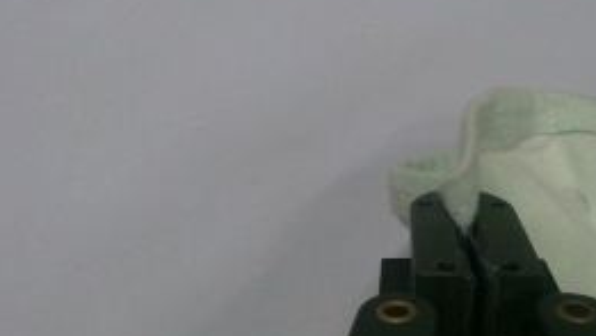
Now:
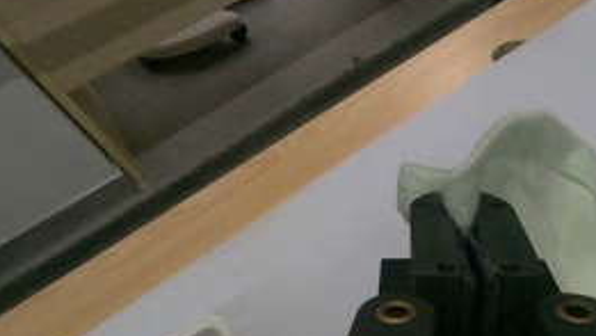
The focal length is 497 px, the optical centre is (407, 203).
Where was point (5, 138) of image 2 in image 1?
out of view
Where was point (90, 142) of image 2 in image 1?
out of view
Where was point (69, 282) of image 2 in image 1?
out of view
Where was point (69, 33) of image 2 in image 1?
out of view
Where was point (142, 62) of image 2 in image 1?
out of view
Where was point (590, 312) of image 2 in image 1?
on the gripper
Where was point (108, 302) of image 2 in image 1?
out of view
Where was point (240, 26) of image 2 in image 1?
out of view
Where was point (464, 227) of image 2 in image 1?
on the gripper
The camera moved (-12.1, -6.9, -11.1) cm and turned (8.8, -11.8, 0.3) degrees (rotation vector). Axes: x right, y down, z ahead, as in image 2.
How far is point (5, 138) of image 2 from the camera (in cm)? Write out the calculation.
In image 1: out of view, so can't triangulate
Depth ~ 112.0 cm
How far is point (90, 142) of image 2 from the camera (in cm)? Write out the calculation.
In image 1: out of view, so can't triangulate
Depth ~ 124.5 cm
